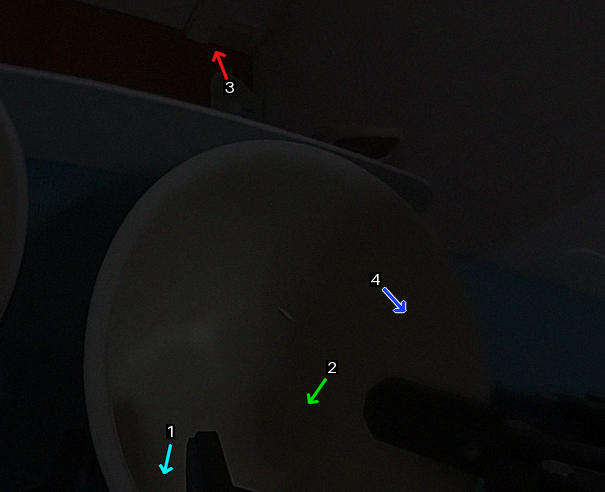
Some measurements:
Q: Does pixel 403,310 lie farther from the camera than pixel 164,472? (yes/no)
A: Yes.
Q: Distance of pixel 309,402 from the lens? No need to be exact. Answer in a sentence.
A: That's 6 inches.
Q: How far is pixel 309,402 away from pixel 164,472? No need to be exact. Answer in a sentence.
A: My estimate is 2 inches.
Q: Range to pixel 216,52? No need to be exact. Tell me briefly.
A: Somewhere near 48 inches.
